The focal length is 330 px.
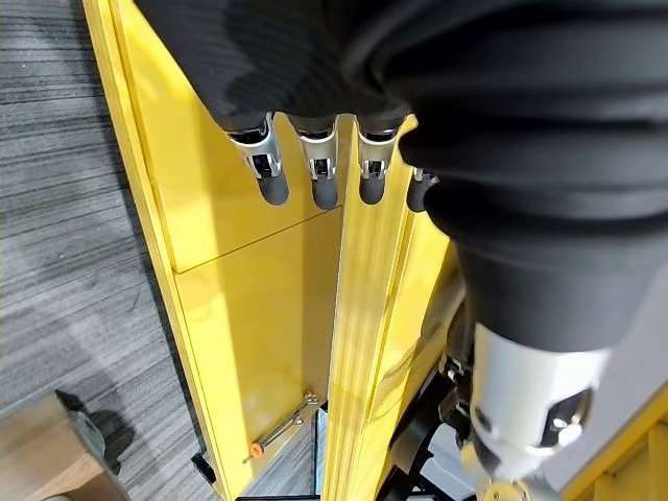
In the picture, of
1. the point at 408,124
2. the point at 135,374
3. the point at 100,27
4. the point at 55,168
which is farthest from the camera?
the point at 135,374

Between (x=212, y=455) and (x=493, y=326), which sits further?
(x=212, y=455)

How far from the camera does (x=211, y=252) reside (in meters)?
0.503

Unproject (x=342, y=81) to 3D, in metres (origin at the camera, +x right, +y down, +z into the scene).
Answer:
(0.000, -0.043, 0.075)

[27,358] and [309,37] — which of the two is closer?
[309,37]

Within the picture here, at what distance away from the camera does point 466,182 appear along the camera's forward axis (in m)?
0.062

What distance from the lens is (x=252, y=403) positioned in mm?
788

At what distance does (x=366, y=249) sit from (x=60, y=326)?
0.624m

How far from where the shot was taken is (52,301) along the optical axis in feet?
1.821

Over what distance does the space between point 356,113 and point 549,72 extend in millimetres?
54

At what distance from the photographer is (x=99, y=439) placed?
684 mm

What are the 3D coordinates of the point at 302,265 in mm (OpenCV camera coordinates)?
(-86, -8, 717)

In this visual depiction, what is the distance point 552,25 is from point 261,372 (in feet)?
2.631

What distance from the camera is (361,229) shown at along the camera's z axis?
0.783 feet

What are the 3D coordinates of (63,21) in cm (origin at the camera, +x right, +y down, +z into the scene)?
(-38.2, -34.1, 44.3)

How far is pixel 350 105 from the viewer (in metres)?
0.084

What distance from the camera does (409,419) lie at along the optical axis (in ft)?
1.577

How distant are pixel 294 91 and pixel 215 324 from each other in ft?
1.829

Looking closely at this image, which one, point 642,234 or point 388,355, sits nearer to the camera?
point 642,234

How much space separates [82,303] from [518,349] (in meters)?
0.726

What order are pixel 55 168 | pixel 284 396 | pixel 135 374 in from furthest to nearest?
1. pixel 284 396
2. pixel 135 374
3. pixel 55 168

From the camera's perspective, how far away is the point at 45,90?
45.6cm

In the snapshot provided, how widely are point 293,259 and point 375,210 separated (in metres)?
0.479
